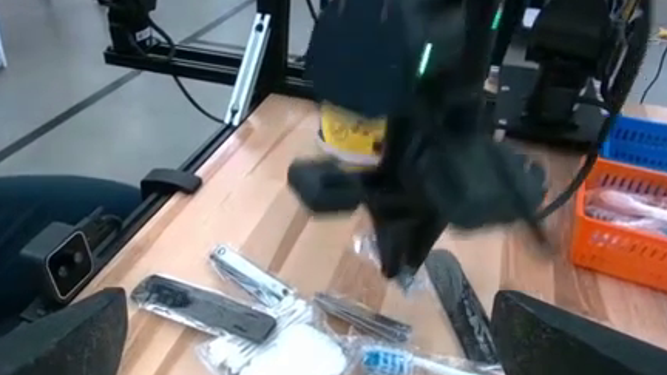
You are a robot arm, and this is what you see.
- the 3d offset from hand to the blue toothbrush at (434, 364) in hand frame
Measure in cm.
- 10.9 cm to the right; 16.1 cm down; 20.0 cm forward.
